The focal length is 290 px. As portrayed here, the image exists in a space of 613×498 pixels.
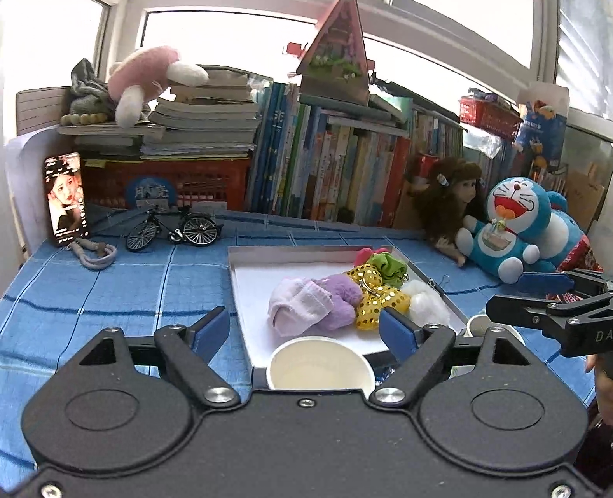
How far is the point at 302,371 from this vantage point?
217 mm

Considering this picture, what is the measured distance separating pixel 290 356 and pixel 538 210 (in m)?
0.586

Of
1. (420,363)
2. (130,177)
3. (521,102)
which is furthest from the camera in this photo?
(521,102)

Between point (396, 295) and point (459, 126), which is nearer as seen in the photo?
point (396, 295)

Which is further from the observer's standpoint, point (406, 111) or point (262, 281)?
point (406, 111)

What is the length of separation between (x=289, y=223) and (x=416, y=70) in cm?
62.9

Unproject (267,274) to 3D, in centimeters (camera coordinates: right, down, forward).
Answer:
(-5.9, 3.9, 43.5)

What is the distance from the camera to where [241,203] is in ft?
1.862

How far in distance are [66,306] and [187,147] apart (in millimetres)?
333

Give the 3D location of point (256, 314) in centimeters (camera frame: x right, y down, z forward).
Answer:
(-6.2, 8.2, 35.5)

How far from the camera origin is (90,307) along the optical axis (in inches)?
11.46

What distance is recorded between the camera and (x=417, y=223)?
0.712 metres

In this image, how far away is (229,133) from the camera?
48.4 cm

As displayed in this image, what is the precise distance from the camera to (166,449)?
0.131 ft

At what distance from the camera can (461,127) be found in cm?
68.4

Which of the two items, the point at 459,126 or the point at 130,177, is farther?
the point at 459,126

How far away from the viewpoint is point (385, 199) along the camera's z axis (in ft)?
2.301

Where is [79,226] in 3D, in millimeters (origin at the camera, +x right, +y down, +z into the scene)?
(-411, -38, 408)

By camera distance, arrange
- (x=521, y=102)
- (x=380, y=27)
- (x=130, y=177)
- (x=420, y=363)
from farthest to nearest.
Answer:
1. (x=521, y=102)
2. (x=380, y=27)
3. (x=130, y=177)
4. (x=420, y=363)

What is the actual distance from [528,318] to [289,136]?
1.709 ft

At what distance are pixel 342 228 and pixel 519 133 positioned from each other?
75.8 cm

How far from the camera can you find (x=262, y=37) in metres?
0.606

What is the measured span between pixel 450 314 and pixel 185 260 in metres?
0.411
